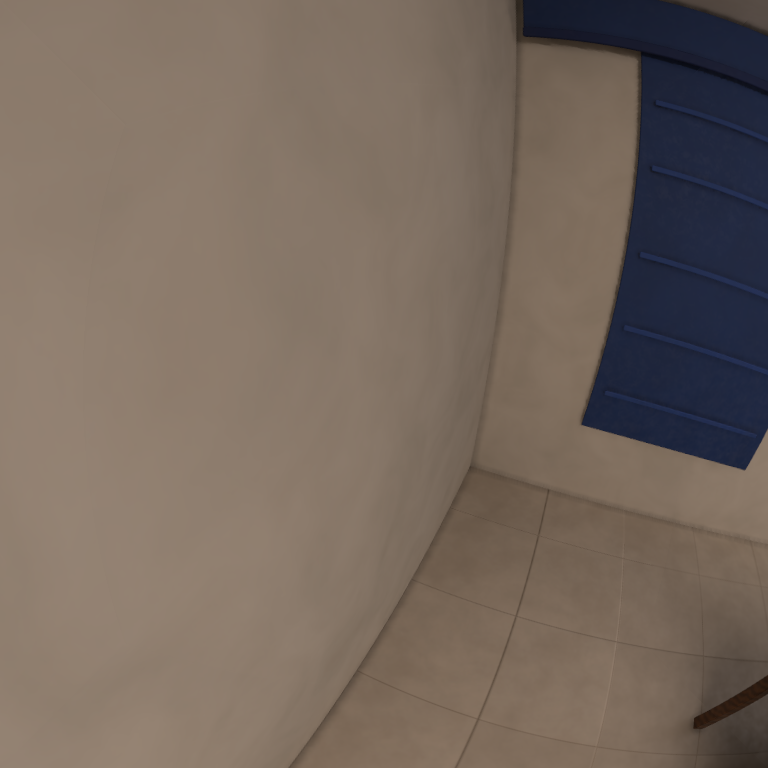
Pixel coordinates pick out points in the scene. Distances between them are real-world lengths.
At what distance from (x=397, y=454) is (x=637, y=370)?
1566mm

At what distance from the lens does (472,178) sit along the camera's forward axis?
1.124 metres

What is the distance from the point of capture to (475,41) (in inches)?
33.86

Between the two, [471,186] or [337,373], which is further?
[471,186]

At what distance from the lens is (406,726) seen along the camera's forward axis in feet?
3.839

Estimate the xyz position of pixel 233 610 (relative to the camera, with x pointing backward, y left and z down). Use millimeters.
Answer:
(-532, 253, 380)

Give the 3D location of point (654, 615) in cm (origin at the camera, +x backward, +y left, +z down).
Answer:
(-150.0, -152.3, 130.3)

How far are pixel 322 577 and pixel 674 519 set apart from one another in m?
2.579

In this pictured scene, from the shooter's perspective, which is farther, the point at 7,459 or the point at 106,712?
the point at 106,712

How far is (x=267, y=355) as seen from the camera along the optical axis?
1.620 feet

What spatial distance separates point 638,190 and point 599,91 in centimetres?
54.8

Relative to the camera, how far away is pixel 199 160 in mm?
308

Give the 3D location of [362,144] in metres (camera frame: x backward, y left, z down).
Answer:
(-0.546, 0.035, -0.394)

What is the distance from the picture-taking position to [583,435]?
2176mm

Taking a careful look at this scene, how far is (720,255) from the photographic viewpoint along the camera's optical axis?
1.322 meters

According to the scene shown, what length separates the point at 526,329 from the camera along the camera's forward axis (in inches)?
81.80

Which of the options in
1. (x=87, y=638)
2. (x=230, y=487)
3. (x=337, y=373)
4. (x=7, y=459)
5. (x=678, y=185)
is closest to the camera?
(x=7, y=459)

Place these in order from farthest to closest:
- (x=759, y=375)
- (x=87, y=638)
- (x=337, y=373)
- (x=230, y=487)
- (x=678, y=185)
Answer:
(x=759, y=375)
(x=678, y=185)
(x=337, y=373)
(x=230, y=487)
(x=87, y=638)

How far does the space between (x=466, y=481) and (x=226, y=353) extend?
7.771 feet

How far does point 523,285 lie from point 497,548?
4.975 ft

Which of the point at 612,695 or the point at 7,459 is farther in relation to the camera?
the point at 612,695

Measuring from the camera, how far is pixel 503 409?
2373 mm

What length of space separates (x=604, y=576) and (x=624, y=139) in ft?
7.802
